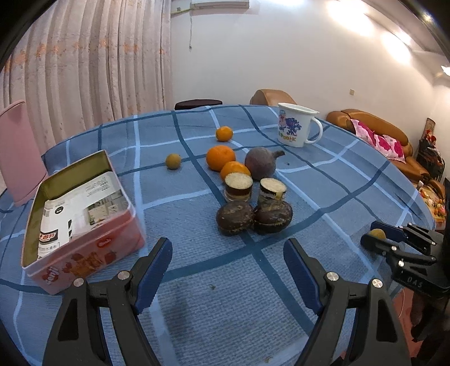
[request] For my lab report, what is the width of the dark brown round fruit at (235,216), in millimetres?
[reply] I'd put it at 38 millimetres.
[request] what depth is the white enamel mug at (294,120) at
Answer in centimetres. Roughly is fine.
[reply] That's 35 centimetres.
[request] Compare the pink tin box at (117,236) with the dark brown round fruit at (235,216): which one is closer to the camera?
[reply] Should be the pink tin box.
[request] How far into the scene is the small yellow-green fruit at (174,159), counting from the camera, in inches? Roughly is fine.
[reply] Close to 11 inches.
